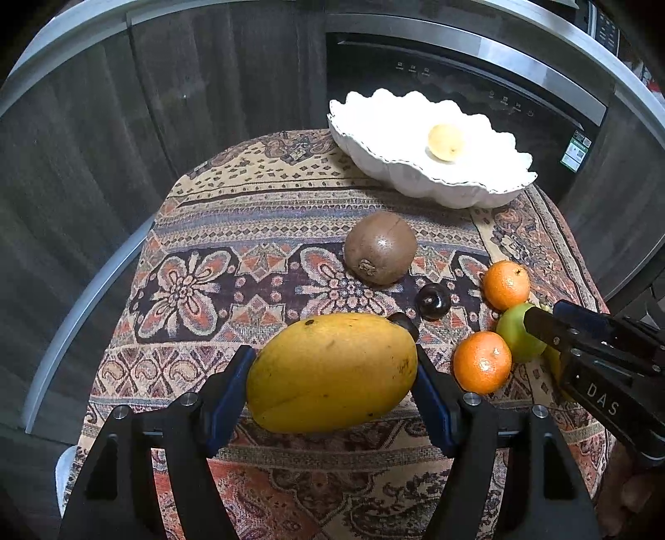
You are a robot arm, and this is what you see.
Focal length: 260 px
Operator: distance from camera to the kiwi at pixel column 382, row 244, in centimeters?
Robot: 18.3
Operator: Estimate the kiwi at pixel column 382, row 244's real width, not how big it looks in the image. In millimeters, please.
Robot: 54
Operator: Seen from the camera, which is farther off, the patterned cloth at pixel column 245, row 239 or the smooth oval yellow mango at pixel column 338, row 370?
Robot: patterned cloth
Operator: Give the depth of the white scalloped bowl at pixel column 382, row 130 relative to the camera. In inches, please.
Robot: 13.0
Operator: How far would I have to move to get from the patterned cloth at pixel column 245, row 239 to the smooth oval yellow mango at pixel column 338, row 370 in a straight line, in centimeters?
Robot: 19.2
